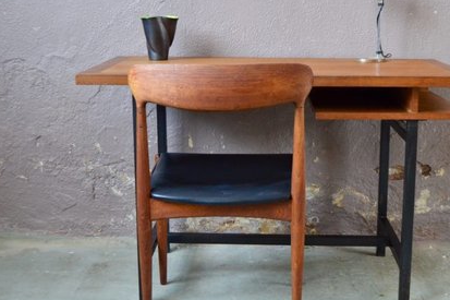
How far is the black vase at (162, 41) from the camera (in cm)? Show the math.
Opposite edges: (159, 15), (159, 61)
Actual size ≈ 16.4 cm
Size in the image = 61 - 15 = 46 px
Focal length ≈ 620 px
Distance from the camera = focal length · actual size / size in the image = 620 · 16.4 / 46 = 221.0 cm
